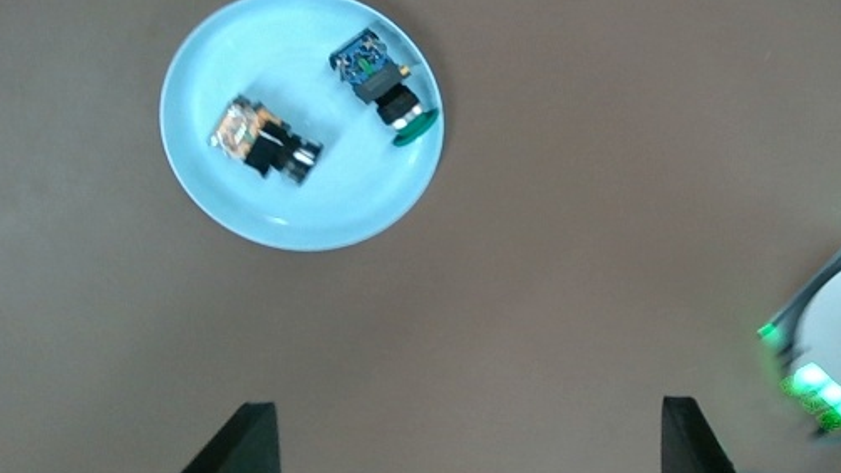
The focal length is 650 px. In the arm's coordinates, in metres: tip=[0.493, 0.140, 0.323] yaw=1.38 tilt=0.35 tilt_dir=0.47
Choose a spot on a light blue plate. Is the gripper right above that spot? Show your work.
Light blue plate: pixel (265, 46)
Going straight down, the gripper lands at: (400, 105)
Gap right in the picture ≈ -0.085 m
Gap up in the picture ≈ 0.041 m
Picture right, in the arm's axes = (cos(yaw), sin(yaw)) = (cos(1.38), sin(1.38)) = (0.190, 0.982)
Picture up, in the arm's axes = (-sin(yaw), cos(yaw)) = (-0.982, 0.190)
Move = gap right · picture right + gap up · picture up = -0.085 · (0.190, 0.982) + 0.041 · (-0.982, 0.190) = (-0.056, -0.076) m
Target = tip + move = (0.493, 0.140) + (-0.056, -0.076) = (0.437, 0.064) m
Length of the move = √((-0.056)² + (-0.076)²) = 0.094 m
Lined up (within 0.02 m)? 0.094 ≥ 0.02, so no
